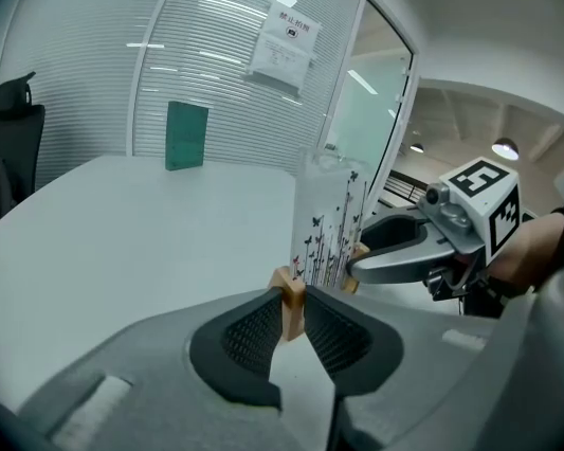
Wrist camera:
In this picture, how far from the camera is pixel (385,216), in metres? 0.175 m
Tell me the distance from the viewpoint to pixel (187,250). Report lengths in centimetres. 25.2 cm
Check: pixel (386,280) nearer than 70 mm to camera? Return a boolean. false
